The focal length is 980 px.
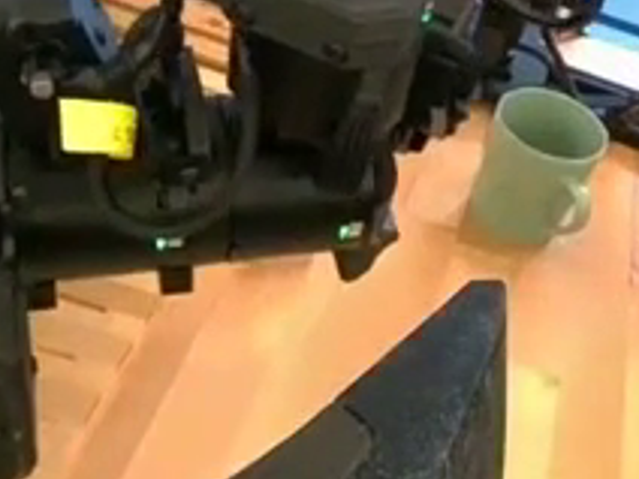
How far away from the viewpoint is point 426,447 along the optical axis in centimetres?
6.8

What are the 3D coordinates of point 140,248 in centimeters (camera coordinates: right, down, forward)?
(-5.2, 0.2, 31.2)

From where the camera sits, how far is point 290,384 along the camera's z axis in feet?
2.095

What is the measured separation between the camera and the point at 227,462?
0.594 meters

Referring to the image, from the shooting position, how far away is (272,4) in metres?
0.267

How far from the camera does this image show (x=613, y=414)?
2.187 ft

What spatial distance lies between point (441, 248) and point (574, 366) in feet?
0.446

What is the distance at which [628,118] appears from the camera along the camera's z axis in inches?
35.00

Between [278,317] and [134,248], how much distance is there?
0.369m

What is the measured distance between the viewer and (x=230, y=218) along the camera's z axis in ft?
1.035

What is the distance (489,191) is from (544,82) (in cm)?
20.5

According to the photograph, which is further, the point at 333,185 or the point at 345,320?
the point at 345,320

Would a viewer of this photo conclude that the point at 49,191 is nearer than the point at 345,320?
Yes

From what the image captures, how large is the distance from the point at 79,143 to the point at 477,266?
50.3cm

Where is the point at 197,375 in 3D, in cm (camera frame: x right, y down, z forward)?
(-7.1, 8.2, 63.2)

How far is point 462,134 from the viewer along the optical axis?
866 millimetres

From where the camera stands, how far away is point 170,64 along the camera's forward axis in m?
0.286

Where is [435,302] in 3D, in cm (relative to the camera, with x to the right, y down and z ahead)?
(8.6, 4.5, 71.2)

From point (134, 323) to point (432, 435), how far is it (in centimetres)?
37.0

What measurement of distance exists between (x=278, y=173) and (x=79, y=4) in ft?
0.251
